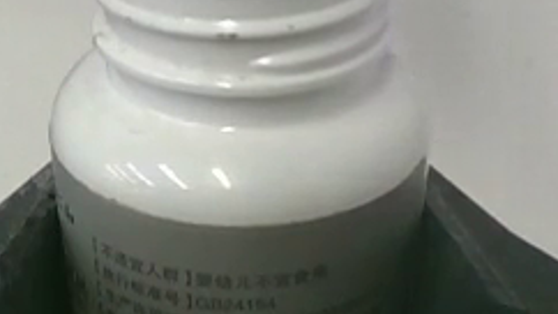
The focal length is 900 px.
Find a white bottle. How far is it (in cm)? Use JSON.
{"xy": [240, 139], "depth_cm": 10.1}
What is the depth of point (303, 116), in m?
0.102
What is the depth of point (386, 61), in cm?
11.1
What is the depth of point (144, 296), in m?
0.107
